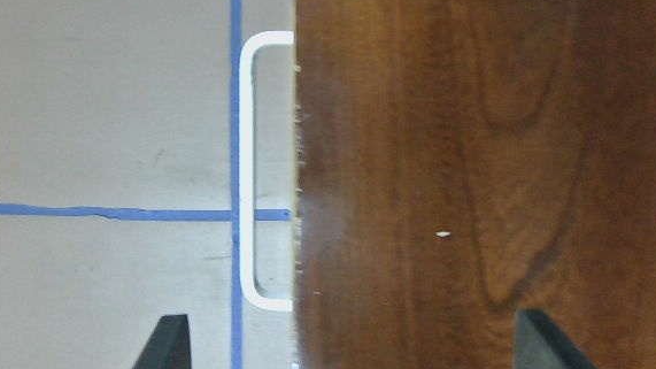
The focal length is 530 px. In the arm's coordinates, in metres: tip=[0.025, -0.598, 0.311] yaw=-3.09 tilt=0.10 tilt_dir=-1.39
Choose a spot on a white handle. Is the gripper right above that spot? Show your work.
White handle: at (262, 39)
Where the gripper would land: (337, 246)
Offset right in the picture ≈ -0.057 m
Offset up in the picture ≈ 0.138 m
Picture right, in the arm's axes = (cos(yaw), sin(yaw)) = (cos(-3.09), sin(-3.09)) = (-0.999, -0.052)
Picture up, in the arm's axes = (-sin(yaw), cos(yaw)) = (0.052, -0.999)
Move = offset right × picture right + offset up × picture up = -0.057 × (-0.999, -0.052) + 0.138 × (0.052, -0.999) = (0.064, -0.135) m
New position = tip + move = (0.025, -0.598) + (0.064, -0.135) = (0.089, -0.733) m
Distance to move = √(0.064² + (-0.135)²) = 0.149 m
Lined up (within 0.02 m)? 0.149 ≥ 0.02, so no
